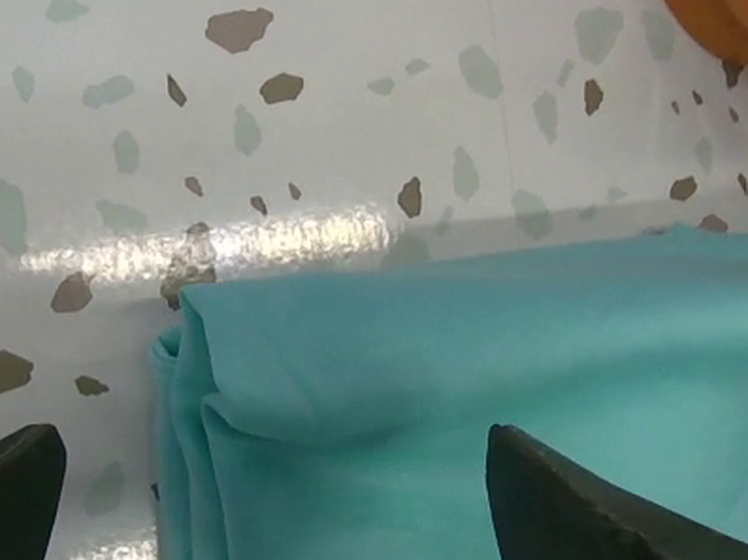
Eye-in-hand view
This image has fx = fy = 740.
remaining fingertip advance to the cloth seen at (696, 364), in centimetres? A rough figure will do. Tell me briefly.
=> 5 centimeters ahead.
Tell me the sideways offset of the cloth relative to the end effector. (Unit: centimetres) A rough figure will do. Tell me briefly.
=> 12 centimeters right, roughly.
